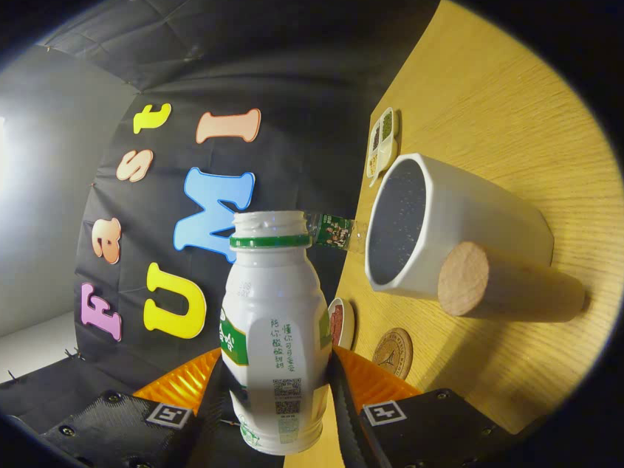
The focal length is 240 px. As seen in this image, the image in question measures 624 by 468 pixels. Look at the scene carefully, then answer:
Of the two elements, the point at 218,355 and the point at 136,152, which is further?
the point at 136,152

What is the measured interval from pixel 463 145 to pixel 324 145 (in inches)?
24.60

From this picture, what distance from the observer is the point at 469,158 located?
0.204 meters

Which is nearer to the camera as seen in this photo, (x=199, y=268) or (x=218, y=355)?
(x=218, y=355)

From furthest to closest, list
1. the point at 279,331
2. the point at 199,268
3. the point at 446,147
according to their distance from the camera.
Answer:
the point at 199,268 → the point at 446,147 → the point at 279,331

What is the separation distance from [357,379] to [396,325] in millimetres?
184

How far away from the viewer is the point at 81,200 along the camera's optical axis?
2.541 ft

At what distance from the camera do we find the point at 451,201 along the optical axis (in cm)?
10.3

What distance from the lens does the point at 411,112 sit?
37.7cm

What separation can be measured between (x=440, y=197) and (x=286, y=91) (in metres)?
0.933

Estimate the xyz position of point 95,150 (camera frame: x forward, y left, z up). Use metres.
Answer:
(0.789, 1.073, 0.540)

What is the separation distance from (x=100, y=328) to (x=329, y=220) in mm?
1179

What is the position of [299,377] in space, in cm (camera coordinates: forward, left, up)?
(9.0, 0.4, -7.3)

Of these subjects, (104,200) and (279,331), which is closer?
(279,331)

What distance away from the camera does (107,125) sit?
794mm

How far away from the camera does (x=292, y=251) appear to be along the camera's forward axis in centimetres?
10.1

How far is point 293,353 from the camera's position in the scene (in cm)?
9.1

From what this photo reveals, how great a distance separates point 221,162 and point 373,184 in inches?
21.52

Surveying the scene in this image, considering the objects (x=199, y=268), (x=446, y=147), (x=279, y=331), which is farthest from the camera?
(x=199, y=268)

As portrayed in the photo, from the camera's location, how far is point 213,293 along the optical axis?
0.754m

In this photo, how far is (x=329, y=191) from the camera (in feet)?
2.547

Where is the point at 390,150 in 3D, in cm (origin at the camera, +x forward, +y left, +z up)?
(42.8, -15.4, 18.5)

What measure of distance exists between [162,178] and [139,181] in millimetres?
118
